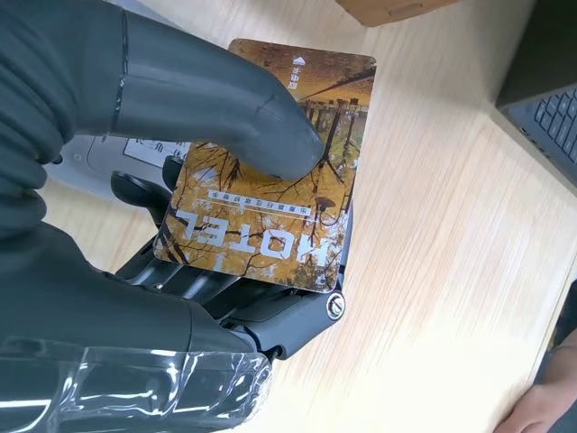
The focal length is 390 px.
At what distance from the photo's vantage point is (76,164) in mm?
176

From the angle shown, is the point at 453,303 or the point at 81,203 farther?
the point at 453,303

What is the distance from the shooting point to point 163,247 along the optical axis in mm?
123

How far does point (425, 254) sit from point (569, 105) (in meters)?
0.217

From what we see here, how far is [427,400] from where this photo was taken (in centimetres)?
36.7

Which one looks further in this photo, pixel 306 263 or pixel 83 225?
pixel 83 225

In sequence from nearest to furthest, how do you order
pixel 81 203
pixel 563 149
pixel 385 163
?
pixel 81 203, pixel 385 163, pixel 563 149

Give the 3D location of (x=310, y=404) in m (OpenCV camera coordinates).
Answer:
(0.017, 0.144, 0.293)

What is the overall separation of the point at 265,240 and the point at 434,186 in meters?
0.235

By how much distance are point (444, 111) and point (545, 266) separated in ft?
0.839

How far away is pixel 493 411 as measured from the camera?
0.435 metres

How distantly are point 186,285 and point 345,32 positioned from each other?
19.7 centimetres

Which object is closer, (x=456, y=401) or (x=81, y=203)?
(x=81, y=203)

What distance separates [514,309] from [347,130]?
39.2cm

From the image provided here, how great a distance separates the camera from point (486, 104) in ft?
1.066

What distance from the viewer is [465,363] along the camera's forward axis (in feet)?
1.270

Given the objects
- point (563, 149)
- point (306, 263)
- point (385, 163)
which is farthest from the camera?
point (563, 149)

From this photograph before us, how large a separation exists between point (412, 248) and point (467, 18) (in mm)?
186

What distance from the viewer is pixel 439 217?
32.4 cm

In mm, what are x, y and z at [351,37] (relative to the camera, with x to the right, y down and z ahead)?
(41, -116, 251)

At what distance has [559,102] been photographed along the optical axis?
0.355 metres

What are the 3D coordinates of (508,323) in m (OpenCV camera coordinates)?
(0.244, 0.118, 0.412)

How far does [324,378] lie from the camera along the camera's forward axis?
0.967 ft
